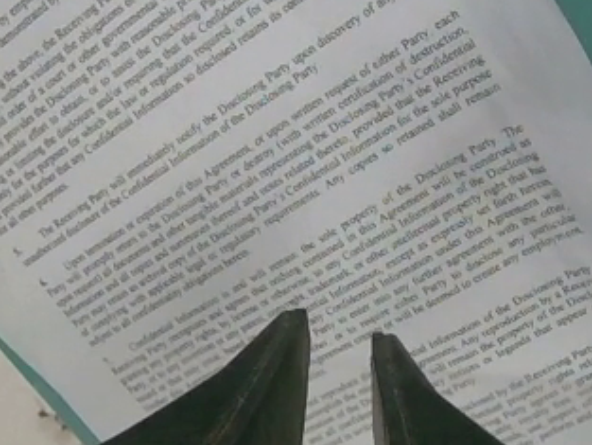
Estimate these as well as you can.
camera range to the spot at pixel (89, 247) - 25 centimetres.
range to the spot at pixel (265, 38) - 21 centimetres.
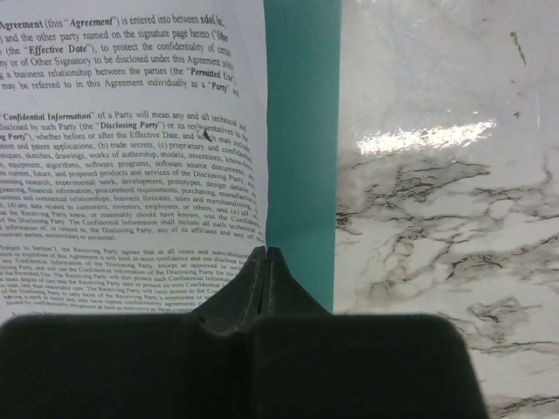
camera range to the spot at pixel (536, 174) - 15 centimetres.
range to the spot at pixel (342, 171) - 15 centimetres.
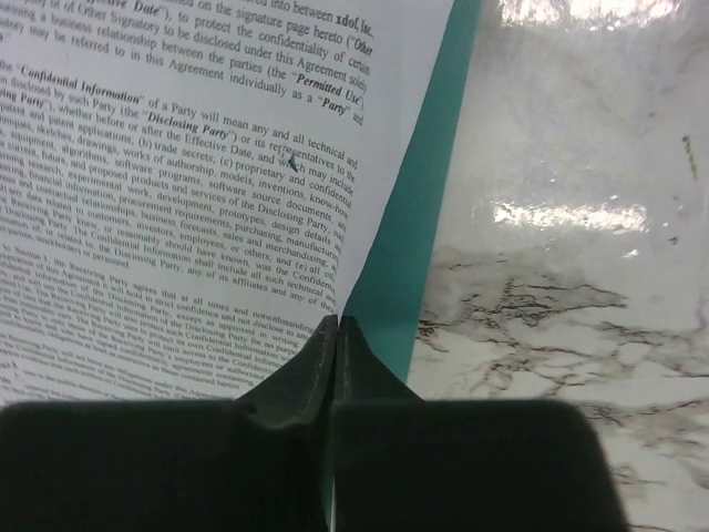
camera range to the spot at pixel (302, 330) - 17 centimetres.
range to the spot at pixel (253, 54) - 13 centimetres.
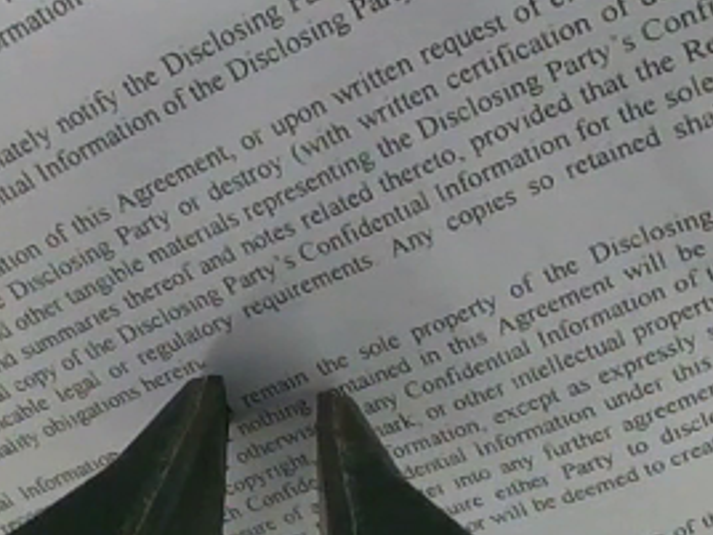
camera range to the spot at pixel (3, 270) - 14 centimetres.
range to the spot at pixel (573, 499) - 16 centimetres.
